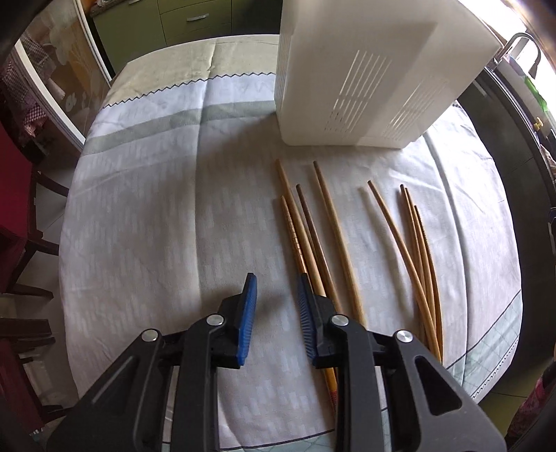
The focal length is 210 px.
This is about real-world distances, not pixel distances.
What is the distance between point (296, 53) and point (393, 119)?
0.308ft

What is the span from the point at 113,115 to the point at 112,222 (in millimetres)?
136

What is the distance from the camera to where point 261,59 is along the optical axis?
7.93 inches

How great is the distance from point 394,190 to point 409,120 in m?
0.06

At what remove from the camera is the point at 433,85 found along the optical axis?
0.293ft

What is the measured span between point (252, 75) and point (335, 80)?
0.14 m

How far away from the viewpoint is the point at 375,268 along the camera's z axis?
0.14 meters

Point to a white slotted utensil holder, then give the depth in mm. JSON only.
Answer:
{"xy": [351, 80], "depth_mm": 97}

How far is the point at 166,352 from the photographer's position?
0.06m

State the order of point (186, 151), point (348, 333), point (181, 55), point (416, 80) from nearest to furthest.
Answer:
point (348, 333)
point (416, 80)
point (186, 151)
point (181, 55)

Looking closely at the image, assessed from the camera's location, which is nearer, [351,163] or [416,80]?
[416,80]

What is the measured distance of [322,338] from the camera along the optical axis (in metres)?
0.07

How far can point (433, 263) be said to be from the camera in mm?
149

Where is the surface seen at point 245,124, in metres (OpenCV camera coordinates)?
(-0.026, -0.089, 0.167)

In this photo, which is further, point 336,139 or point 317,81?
point 336,139

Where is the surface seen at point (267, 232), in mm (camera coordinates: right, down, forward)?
(-6, 3, 143)

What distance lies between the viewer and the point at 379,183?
163mm

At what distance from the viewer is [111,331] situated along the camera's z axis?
0.11 m
